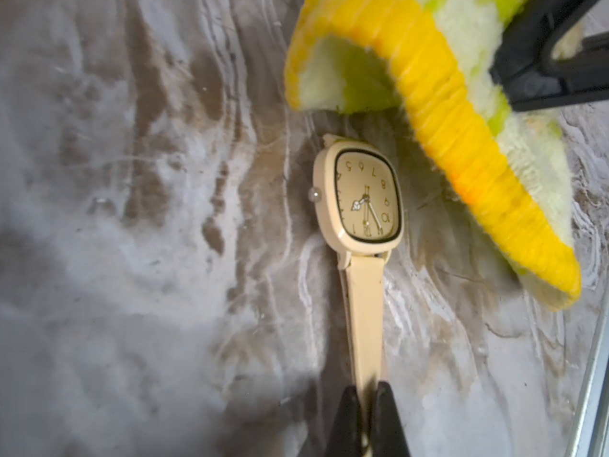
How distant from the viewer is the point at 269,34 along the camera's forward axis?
111 mm

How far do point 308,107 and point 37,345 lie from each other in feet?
0.279

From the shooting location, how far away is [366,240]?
0.335 ft

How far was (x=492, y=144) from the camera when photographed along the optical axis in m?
0.075

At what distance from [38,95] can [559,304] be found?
0.176 metres

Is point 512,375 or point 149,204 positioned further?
point 512,375

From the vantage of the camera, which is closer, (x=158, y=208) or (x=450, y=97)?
(x=450, y=97)

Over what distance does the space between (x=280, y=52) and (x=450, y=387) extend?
12.5cm

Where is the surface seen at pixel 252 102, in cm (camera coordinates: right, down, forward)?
(-1.5, -3.7, 10.6)

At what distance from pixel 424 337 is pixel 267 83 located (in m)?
0.098

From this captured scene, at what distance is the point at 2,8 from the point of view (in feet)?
0.300

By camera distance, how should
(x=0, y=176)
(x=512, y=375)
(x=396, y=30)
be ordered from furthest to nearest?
1. (x=512, y=375)
2. (x=0, y=176)
3. (x=396, y=30)

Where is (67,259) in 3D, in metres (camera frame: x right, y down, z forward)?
(-0.054, 0.006, 0.087)

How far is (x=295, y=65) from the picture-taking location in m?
0.085

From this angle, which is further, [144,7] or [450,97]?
[144,7]

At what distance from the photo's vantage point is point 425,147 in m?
0.073

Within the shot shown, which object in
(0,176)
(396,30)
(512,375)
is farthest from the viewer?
(512,375)

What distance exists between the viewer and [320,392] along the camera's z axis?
9.7 centimetres

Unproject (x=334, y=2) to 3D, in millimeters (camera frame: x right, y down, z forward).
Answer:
(7, -48, 71)

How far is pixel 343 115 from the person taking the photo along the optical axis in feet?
0.375

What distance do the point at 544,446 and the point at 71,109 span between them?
193mm

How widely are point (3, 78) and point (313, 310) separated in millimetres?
94

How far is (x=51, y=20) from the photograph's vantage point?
0.309 feet
